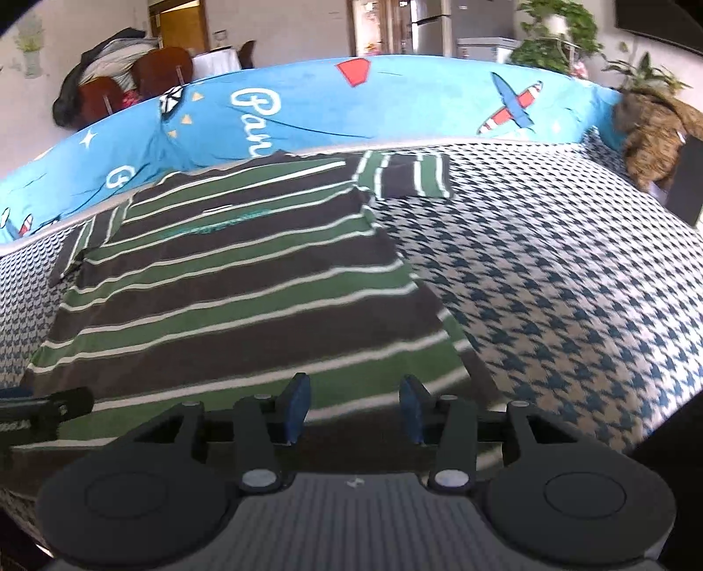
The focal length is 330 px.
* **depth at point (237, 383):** 193 mm
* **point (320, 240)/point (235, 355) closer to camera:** point (235, 355)
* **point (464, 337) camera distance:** 199 mm
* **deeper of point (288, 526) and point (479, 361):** point (479, 361)
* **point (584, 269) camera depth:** 248 mm
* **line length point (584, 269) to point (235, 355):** 303 mm
